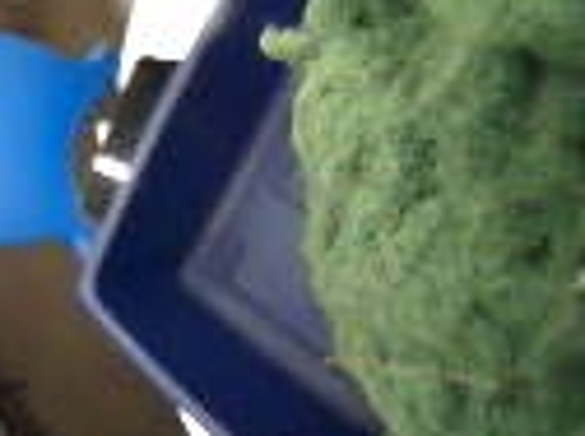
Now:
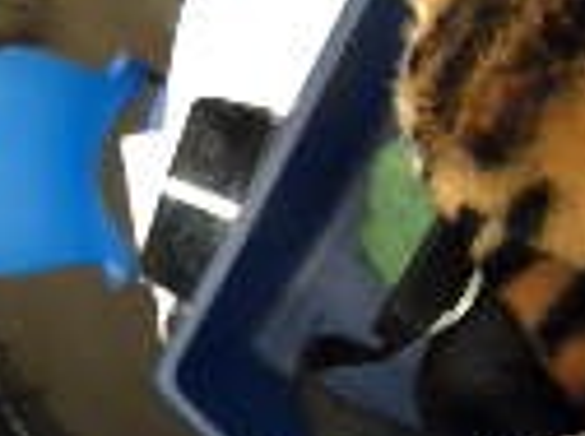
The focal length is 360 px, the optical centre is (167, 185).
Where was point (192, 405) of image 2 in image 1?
[119, 326]
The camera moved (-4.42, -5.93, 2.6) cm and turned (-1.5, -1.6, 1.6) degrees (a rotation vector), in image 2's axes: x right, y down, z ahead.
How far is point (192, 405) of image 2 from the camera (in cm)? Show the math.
Same point in image 1: (119, 326)
Lens distortion: too large to triangulate
Depth by eye ≈ 21.9 cm
